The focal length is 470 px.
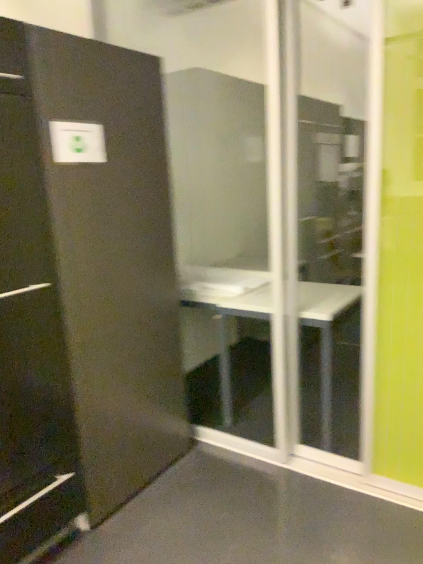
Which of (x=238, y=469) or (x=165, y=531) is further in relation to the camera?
(x=238, y=469)

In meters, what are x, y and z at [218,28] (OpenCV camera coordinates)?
(0.05, -1.59, 3.04)

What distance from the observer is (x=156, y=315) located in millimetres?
2170

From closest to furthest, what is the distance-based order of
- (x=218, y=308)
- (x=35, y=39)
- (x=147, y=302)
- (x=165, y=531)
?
(x=35, y=39)
(x=165, y=531)
(x=147, y=302)
(x=218, y=308)

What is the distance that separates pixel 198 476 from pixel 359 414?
792 mm

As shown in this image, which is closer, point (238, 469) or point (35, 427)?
point (35, 427)

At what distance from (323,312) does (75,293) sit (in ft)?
3.74

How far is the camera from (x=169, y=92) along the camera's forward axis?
10.2 feet

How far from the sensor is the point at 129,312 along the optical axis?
201 cm

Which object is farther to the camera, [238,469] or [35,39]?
[238,469]

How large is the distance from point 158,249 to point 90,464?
928 mm

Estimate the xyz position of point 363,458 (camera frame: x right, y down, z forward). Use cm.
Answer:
(68, 81, 211)

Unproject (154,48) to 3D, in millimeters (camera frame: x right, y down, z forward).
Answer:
(-325, -1313, 2729)

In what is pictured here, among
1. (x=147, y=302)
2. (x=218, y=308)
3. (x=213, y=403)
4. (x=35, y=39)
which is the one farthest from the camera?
(x=213, y=403)

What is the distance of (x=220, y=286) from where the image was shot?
272 cm

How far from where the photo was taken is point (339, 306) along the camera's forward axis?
2.31 meters

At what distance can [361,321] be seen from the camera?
6.91 feet

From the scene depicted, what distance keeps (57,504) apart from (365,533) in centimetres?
118

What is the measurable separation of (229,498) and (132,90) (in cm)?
180

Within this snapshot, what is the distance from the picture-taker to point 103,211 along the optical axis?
5.99ft

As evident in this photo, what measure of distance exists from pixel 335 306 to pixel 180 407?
0.94 m

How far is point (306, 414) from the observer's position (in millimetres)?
2580

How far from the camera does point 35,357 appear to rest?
5.39 feet
